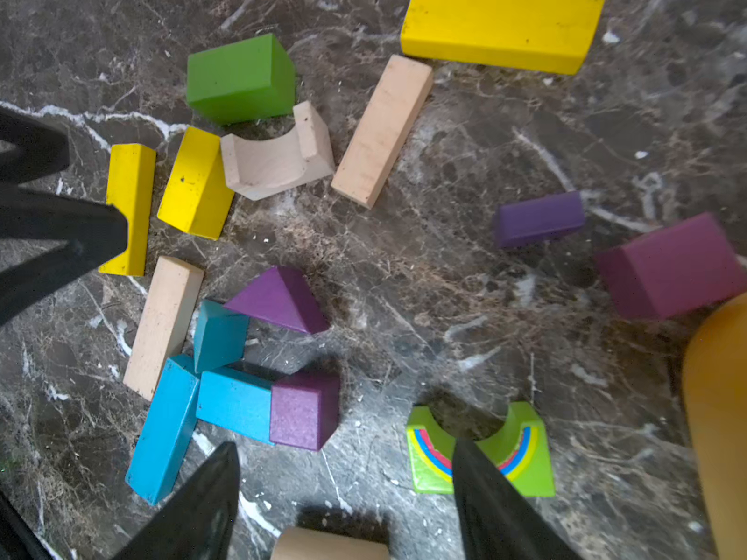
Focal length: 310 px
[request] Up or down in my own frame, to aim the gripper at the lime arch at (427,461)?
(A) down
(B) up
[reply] (A) down
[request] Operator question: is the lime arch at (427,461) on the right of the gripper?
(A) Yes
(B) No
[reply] (A) Yes
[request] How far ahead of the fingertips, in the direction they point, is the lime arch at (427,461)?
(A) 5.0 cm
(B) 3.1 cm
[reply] (B) 3.1 cm
